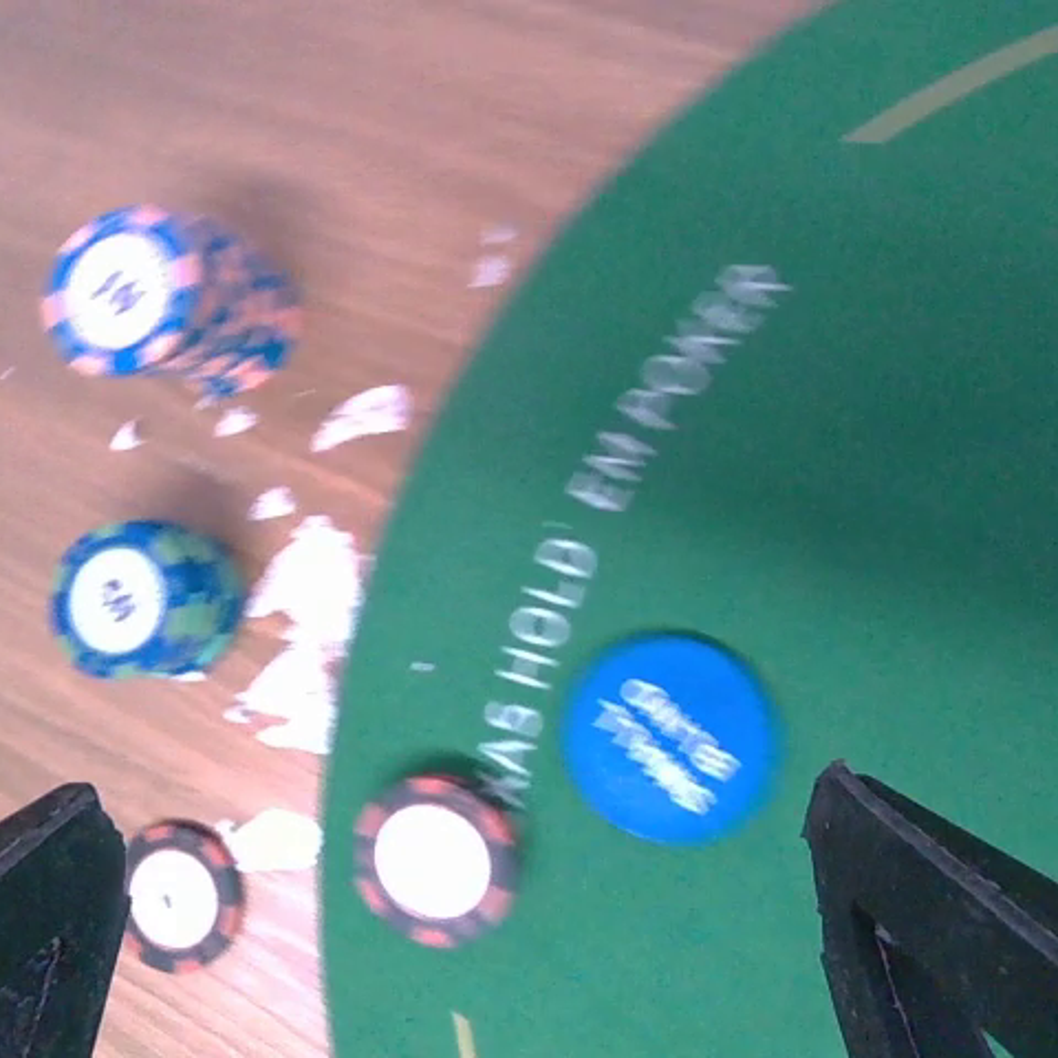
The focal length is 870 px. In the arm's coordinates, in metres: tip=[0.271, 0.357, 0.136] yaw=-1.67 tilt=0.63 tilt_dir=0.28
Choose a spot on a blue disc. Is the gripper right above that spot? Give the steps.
Blue disc: pixel (671, 728)
Going straight down, the gripper lands at: (595, 724)
Gap right in the picture ~ 0.017 m
Gap up in the picture ~ 0.000 m
Picture right, in the arm's axes = (cos(yaw), sin(yaw)) = (cos(-1.67), sin(-1.67)) = (-0.099, -0.995)
Picture up, in the arm's axes = (-sin(yaw), cos(yaw)) = (0.995, -0.099)
Move = gap right * picture right + gap up * picture up = 0.017 * (-0.099, -0.995) + 0.000 * (0.995, -0.099) = (-0.002, -0.017) m
Goal = tip + move = (0.271, 0.357) + (-0.002, -0.017) = (0.269, 0.340) m
Distance to move = sqrt((-0.002)**2 + (-0.017)**2) = 0.017 m
Lined up (within 0.02 m)? 0.017 < 0.02, so yes
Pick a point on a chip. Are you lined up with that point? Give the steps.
Chip: pixel (437, 849)
Going straight down, the gripper lands at: (595, 724)
Gap right in the picture ~ -0.038 m
Gap up in the picture ~ -0.030 m
Picture right, in the arm's axes = (cos(yaw), sin(yaw)) = (cos(-1.67), sin(-1.67)) = (-0.099, -0.995)
Picture up, in the arm's axes = (-sin(yaw), cos(yaw)) = (0.995, -0.099)
Move = gap right * picture right + gap up * picture up = -0.038 * (-0.099, -0.995) + (-0.030) * (0.995, -0.099) = (-0.026, 0.041) m
Goal = tip + move = (0.271, 0.357) + (-0.026, 0.041) = (0.245, 0.398) m
Distance to move = sqrt((-0.026)**2 + 0.041**2) = 0.049 m
Lined up (within 0.02 m)? 0.049 >= 0.02, so no
